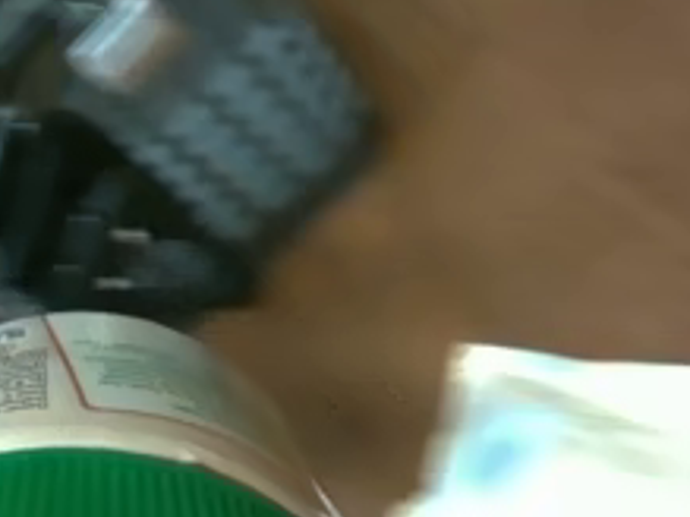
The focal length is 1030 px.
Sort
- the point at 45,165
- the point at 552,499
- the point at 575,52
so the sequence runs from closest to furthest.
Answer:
the point at 45,165, the point at 552,499, the point at 575,52

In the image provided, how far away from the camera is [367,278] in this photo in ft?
2.237

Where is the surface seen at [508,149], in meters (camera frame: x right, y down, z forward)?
(0.096, -0.067, 0.678)

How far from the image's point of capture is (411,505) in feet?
1.745

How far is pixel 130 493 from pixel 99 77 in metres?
0.380

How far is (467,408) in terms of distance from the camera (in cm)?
56.7

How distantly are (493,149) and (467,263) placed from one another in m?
0.087

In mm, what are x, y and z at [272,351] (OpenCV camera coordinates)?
(-50, 62, 692)

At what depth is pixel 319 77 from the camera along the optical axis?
0.708m

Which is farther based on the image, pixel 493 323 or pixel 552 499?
pixel 493 323

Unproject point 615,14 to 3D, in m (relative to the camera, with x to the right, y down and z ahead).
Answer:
(0.161, -0.151, 0.695)

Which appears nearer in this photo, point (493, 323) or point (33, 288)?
point (33, 288)

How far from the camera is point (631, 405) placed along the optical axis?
0.513 metres

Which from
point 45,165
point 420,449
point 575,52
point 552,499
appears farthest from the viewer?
point 575,52

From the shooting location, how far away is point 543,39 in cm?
71.9

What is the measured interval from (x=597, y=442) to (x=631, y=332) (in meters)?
0.076

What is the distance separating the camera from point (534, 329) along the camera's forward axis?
587 mm

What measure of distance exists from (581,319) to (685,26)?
0.199 meters

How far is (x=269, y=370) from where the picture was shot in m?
0.683

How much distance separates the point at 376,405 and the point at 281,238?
0.583 ft

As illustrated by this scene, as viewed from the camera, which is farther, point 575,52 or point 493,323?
point 575,52

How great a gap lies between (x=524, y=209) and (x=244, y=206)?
186mm

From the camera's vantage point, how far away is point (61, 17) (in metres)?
0.429
